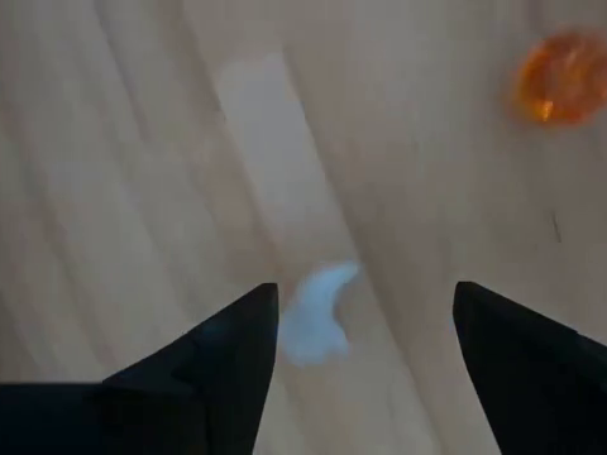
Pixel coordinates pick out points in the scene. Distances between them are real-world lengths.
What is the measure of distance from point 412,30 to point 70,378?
16.3cm

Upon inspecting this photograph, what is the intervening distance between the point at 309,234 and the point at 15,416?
99mm

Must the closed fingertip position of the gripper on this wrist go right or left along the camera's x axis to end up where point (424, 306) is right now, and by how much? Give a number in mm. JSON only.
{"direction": "right", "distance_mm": 21}

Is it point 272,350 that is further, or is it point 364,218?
point 364,218

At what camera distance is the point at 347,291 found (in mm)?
131

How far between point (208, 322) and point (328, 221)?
5.8 cm

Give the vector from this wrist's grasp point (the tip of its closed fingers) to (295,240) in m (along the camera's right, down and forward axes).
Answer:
(-0.020, -0.015, 0.023)

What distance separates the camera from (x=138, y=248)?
0.14 meters

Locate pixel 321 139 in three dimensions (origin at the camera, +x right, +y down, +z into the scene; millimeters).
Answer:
(6, -27, 127)

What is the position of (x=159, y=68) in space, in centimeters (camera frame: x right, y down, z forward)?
(-4.5, -5.0, 13.2)

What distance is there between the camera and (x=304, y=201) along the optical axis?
0.13 m

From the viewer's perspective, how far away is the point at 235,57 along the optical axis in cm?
12.8

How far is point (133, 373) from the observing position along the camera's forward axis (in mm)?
62

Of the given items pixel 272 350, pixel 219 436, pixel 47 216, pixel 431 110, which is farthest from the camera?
pixel 47 216

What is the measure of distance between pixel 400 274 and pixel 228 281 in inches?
2.19

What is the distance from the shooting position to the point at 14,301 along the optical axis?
14.9cm

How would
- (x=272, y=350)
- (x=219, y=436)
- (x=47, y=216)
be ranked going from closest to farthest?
(x=219, y=436)
(x=272, y=350)
(x=47, y=216)

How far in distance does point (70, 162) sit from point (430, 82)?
4.68 inches

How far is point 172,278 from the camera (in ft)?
0.46

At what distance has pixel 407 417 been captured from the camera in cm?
13.2

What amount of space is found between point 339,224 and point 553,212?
6.5cm

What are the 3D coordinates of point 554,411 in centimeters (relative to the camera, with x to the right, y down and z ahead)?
(4.1, 3.0, 6.4)

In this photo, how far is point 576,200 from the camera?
4.61 inches

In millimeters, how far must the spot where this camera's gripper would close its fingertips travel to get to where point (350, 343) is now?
30

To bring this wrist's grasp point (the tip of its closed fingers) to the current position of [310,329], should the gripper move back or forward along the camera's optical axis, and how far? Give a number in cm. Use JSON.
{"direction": "forward", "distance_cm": 2.5}

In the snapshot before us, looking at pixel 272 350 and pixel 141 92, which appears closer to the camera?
pixel 272 350

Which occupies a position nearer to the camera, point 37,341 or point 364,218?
point 364,218
